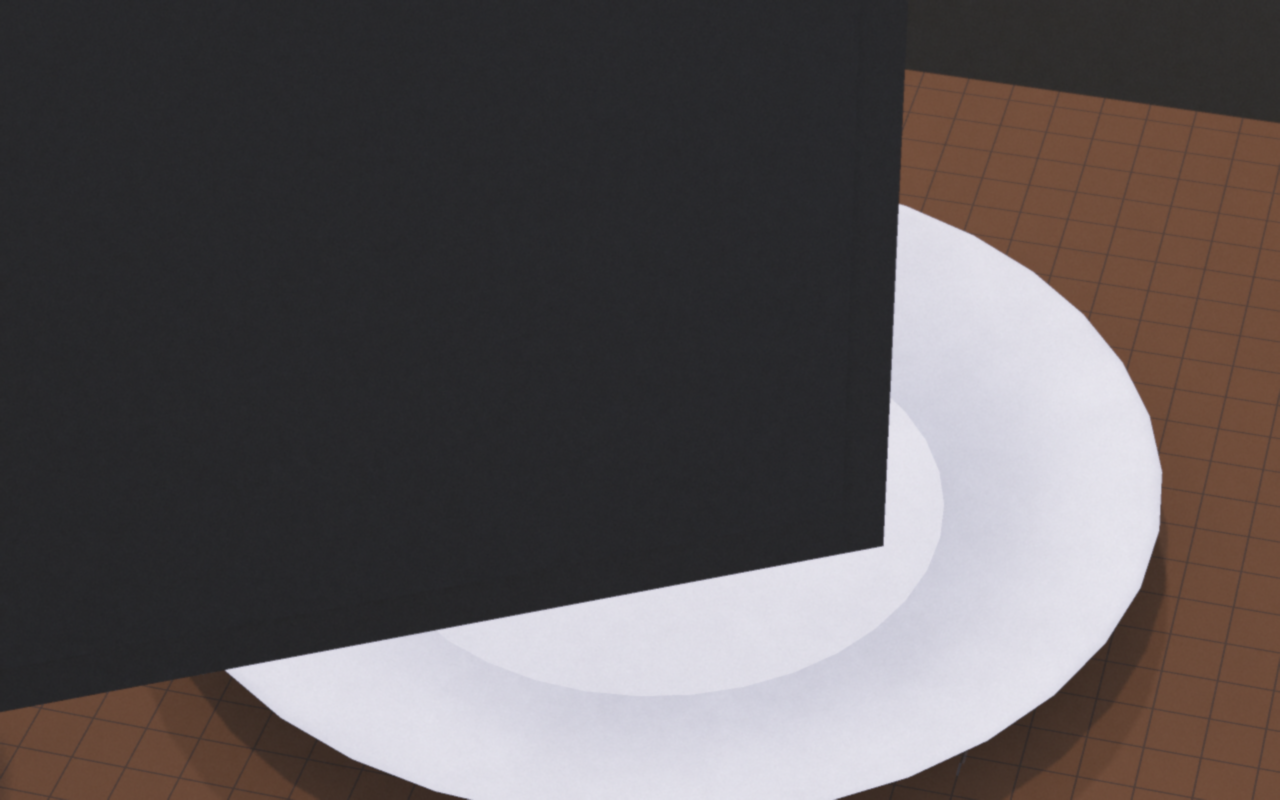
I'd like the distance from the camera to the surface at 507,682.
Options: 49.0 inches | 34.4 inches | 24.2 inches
34.4 inches
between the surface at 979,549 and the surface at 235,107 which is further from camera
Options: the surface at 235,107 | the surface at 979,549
the surface at 979,549
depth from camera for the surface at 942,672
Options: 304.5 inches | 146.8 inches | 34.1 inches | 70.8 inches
34.1 inches
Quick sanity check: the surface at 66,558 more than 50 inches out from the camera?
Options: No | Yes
No
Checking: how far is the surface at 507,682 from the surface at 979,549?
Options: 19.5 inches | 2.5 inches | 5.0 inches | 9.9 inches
5.0 inches
